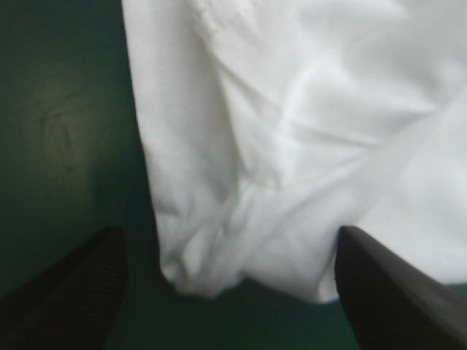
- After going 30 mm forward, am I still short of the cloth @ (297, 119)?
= no
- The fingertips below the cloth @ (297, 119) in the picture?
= yes
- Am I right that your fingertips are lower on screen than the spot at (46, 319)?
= no
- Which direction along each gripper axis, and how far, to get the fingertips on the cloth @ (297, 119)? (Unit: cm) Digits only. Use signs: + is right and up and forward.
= (2.1, 4.1, 1.5)
